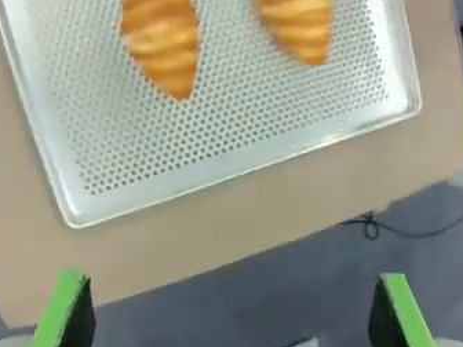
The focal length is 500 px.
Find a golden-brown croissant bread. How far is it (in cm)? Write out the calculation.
Position in the image: (160, 24)
Opposite edges: (122, 19), (197, 24)
Size in pixels = √((197 − 122)² + (24 − 19)²) = 75 px
Actual size ≈ 6.8 cm
Depth = focal length × actual size ÷ size in pixels = 500 × 6.8 ÷ 75 = 45.3 cm
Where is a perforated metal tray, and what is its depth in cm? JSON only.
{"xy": [124, 148], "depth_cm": 48.3}
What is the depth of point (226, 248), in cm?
53.1
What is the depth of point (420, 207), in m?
1.657
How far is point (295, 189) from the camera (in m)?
0.538
